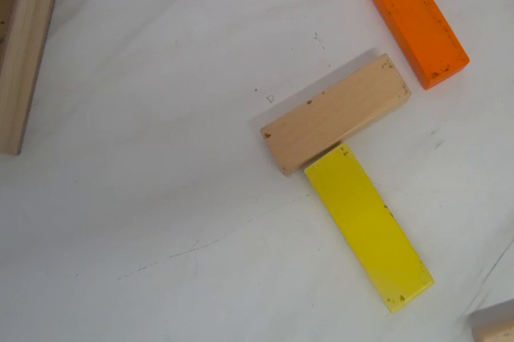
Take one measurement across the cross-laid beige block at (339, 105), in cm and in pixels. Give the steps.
Actual size ≈ 8.9 cm
Edges: (268, 149), (398, 71)
Apparent size = √((398 − 268)² + (149 − 71)²) = 152 px
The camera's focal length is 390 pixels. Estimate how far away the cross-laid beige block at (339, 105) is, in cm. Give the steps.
Depth = focal length × actual size / apparent size = 390 × 8.9 / 152 = 22.8 cm
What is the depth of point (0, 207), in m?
0.240
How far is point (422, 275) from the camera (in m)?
0.214
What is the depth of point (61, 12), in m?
0.261
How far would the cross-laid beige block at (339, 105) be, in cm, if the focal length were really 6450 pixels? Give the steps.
Depth = focal length × actual size / apparent size = 6450 × 8.9 / 152 = 377.7 cm
